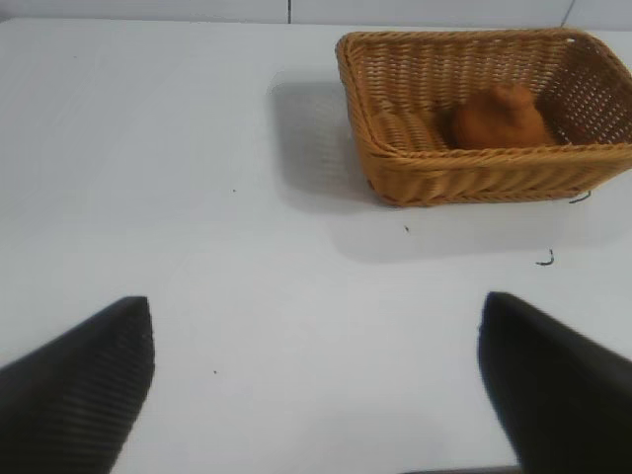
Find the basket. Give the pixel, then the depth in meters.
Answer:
(474, 173), 0.421 meters

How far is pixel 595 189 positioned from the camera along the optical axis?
20.09 inches

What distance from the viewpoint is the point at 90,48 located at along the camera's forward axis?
0.61 meters

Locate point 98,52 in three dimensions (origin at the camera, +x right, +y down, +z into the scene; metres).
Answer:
(-0.262, -0.201, 0.602)

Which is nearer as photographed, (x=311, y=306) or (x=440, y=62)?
(x=311, y=306)

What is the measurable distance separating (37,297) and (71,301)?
26mm

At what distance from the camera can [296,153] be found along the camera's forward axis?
51.9 cm

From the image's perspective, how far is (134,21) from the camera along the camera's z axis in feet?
2.14

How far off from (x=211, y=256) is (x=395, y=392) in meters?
0.18

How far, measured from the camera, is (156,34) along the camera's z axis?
25.08 inches

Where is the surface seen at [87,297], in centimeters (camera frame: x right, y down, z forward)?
(-18.2, 5.7, 39.9)

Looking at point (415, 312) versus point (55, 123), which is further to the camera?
point (55, 123)

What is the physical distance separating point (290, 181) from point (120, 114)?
19.9 cm

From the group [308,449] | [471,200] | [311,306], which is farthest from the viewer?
[471,200]

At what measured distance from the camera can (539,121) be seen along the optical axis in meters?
0.48

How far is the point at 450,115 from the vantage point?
21.74 inches

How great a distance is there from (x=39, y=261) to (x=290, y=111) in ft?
0.94

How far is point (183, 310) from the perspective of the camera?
0.40 m
